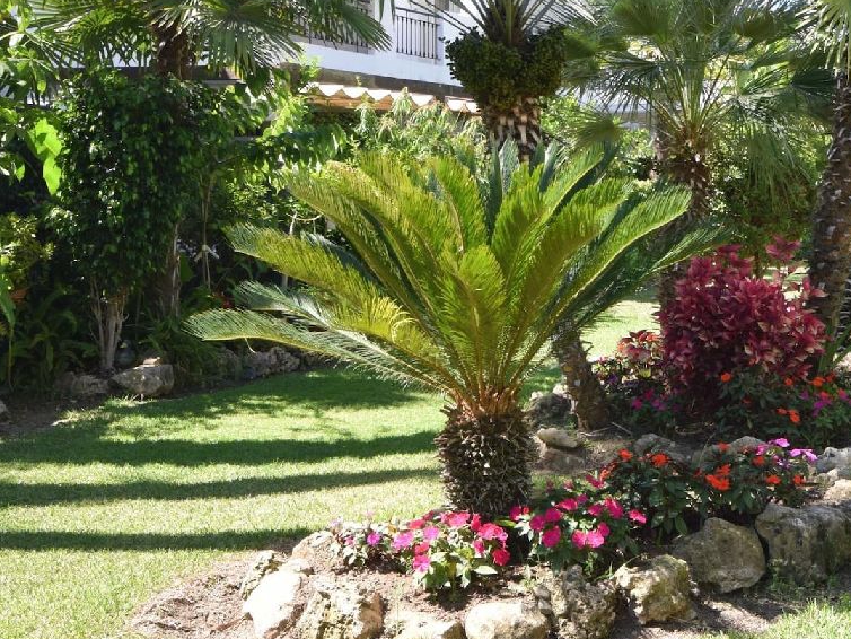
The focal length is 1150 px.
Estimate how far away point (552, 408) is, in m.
9.008
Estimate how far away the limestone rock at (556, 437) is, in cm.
768.8
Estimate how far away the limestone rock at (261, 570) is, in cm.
544.5
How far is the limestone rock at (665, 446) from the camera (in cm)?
703.1
